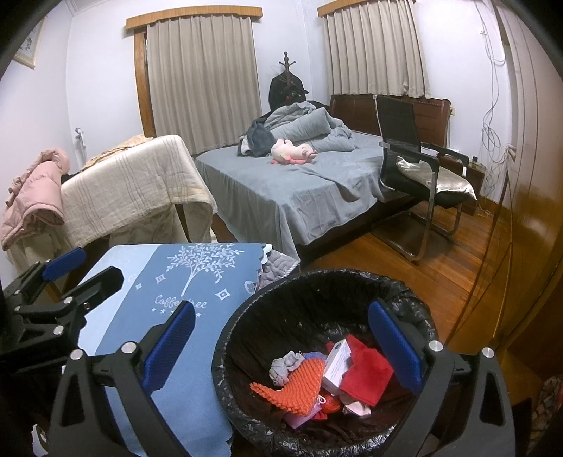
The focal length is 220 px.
[request] Depth reading at pixel column 234, row 272? A rough figure will do. Spell it out.
[reply] eighteen inches
[request] Pixel column 362, row 121 is it farther from camera than the lined bin seen at column 232, row 338?
[reply] yes
[request] Distance of the lined bin seen at column 232, row 338 relative to pixel column 168, row 355? A rough figure will do. Spell it out.
[reply] ten inches
[request] Between pixel column 204, row 301 and pixel column 362, row 121, how far is it? A rough figure will do. Spell it out.
[reply] one hundred fifteen inches
